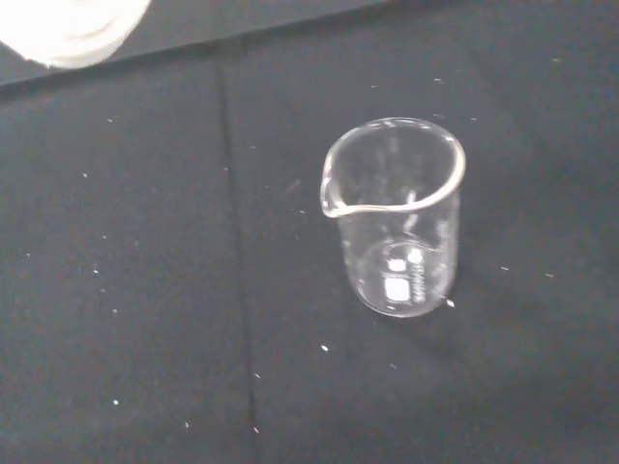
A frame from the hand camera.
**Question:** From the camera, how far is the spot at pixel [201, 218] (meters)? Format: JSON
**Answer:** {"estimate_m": 0.425}

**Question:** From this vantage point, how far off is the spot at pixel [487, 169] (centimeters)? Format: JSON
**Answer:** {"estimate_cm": 42.1}

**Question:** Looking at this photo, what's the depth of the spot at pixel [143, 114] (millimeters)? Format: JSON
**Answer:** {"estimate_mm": 511}

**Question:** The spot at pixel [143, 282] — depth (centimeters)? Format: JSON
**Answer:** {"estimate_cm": 39.4}

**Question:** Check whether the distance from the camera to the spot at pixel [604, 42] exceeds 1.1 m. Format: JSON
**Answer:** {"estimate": false}

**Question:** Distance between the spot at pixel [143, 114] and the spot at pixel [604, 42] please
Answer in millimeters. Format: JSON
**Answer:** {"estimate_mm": 393}

